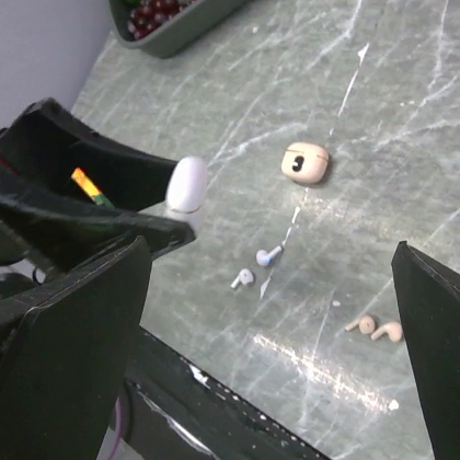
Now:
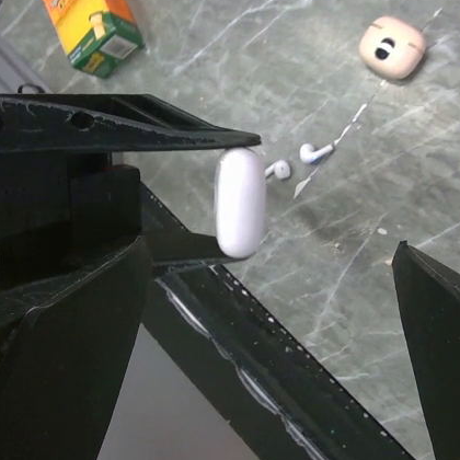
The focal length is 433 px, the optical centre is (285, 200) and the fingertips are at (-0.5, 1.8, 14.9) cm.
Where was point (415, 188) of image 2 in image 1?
[352, 260]
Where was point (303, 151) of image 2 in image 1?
[259, 256]
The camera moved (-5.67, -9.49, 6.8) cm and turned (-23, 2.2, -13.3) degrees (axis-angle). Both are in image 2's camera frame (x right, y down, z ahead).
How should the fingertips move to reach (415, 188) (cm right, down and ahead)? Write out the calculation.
In image 1: (352, 260)
Lens distortion: small
Corrected for the turn = (352, 260) rotated by (23, -2.2, 13.3) degrees = (341, 97)
Shift in y = 97 − 188 = -91 px
Pixels from centre = 97 − 200 = -103 px
Depth = (focal length × move down − pixels from centre × move ahead) ÷ shift = (433 × (-9.49) − (-103) × 6.8) ÷ (-91) = (-4109.17 − (-700.4)) ÷ (-91) = -3408.77 ÷ (-91) = 37.5 cm
Right of the camera = (x − centre x) × depth ÷ focal length = (415 − 285) × 37.5 ÷ 433 = 11.3 cm
Down from the camera = (y − centre y) × depth ÷ focal length = (188 − 200) × 37.5 ÷ 433 = -1.0 cm
From the fingertips = (right, down, depth) − fingertips = (11.3, -1.0, 37.5) − (-0.5, 1.8, 14.9) = (11.8, -2.8, 22.6) cm
Is that point where the fingertips would close? no
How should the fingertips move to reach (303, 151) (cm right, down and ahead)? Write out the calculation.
In image 1: (259, 256)
Lens distortion: small
Corrected for the turn = (259, 256) rotated by (23, -2.2, 13.3) degrees = (249, 70)
Shift in y = 70 − 151 = -81 px
Pixels from centre = 70 − 200 = -130 px
Depth = (focal length × move down − pixels from centre × move ahead) ÷ shift = (433 × (-9.49) − (-130) × 6.8) ÷ (-81) = (-4109.17 − (-884)) ÷ (-81) = -3225.17 ÷ (-81) = 39.8 cm
Right of the camera = (x − centre x) × depth ÷ focal length = (303 − 285) × 39.8 ÷ 433 = 1.7 cm
Down from the camera = (y − centre y) × depth ÷ focal length = (151 − 200) × 39.8 ÷ 433 = -4.5 cm
From the fingertips = (right, down, depth) − fingertips = (1.7, -4.5, 39.8) − (-0.5, 1.8, 14.9) = (2.2, -6.3, 24.9) cm
Is that point where the fingertips would close? no
